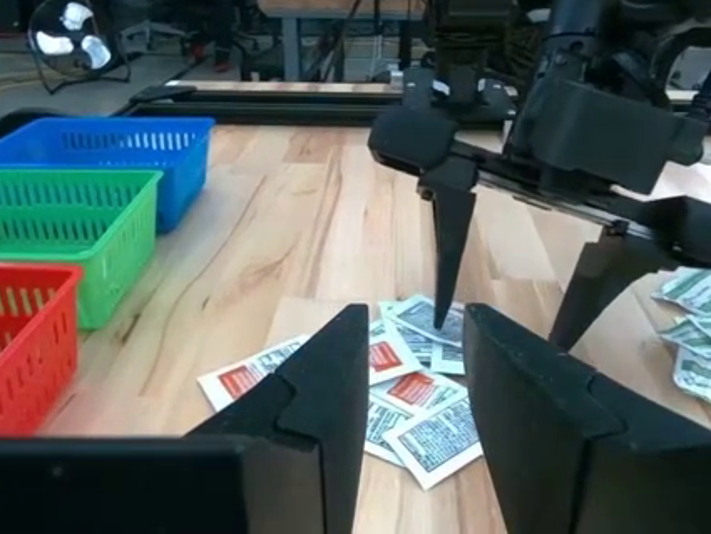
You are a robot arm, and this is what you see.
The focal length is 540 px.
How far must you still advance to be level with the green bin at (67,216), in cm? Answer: 25.8 cm
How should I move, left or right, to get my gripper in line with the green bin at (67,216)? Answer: Left
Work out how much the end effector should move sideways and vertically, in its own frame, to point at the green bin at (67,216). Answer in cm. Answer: 22.0 cm left, 5.8 cm down
